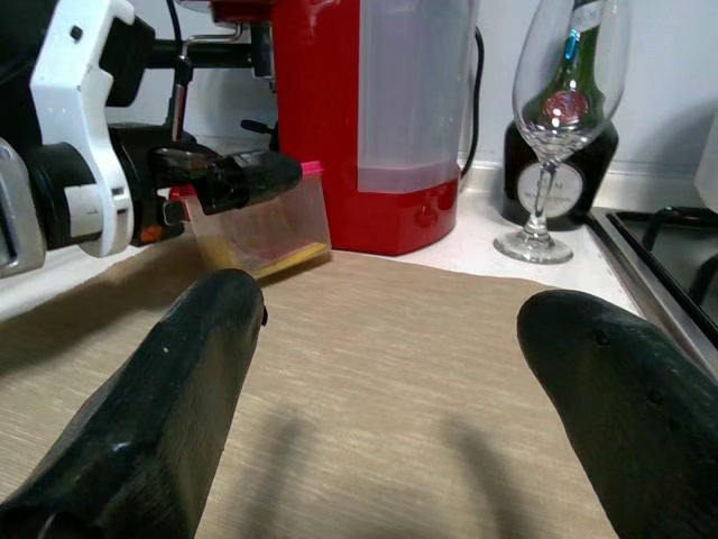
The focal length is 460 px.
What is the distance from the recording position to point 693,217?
39.4cm

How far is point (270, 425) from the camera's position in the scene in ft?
0.638

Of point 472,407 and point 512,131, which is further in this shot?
point 512,131

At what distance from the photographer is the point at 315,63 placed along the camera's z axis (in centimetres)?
32.6

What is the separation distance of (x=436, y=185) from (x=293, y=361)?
20.9cm

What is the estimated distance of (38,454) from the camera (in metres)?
0.176

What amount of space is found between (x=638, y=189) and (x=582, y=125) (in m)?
0.217

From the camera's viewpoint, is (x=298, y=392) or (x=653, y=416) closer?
(x=653, y=416)

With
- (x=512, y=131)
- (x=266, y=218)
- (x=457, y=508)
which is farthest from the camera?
(x=512, y=131)

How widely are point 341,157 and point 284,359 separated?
17.6cm

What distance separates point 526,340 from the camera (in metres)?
0.101

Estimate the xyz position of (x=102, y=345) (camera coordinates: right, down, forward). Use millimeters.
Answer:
(-141, 44, 244)

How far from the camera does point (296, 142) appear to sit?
35.5cm

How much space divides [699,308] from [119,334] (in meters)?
0.349

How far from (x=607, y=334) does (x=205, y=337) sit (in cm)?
6.6

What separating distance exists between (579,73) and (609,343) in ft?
1.063

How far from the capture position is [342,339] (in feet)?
0.840

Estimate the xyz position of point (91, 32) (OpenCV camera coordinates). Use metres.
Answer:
(-0.113, -0.097, 0.187)

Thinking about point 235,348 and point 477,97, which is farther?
point 477,97

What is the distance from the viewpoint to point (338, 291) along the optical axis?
31.1 cm

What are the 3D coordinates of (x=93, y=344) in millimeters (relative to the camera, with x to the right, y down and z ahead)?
(-146, 43, 244)

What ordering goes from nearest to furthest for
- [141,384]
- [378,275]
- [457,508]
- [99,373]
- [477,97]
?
[141,384]
[457,508]
[99,373]
[378,275]
[477,97]

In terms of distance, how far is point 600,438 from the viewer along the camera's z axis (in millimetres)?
77
